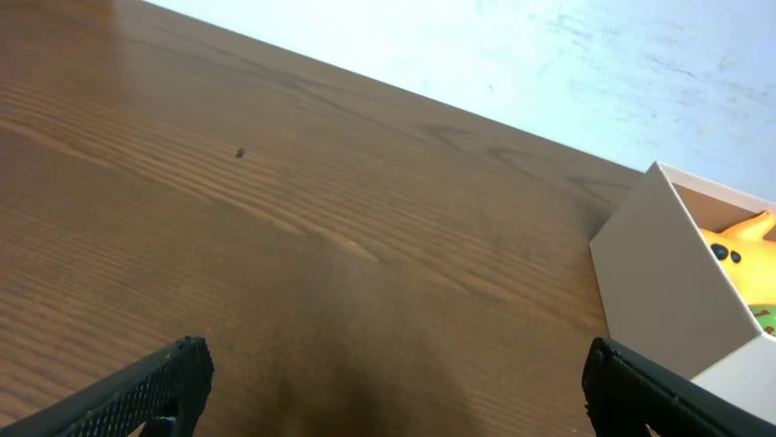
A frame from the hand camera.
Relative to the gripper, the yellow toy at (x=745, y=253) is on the right.
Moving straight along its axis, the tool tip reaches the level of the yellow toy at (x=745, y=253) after 8 inches.
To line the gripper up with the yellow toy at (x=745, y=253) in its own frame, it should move 11 inches to the right and 4 inches down.
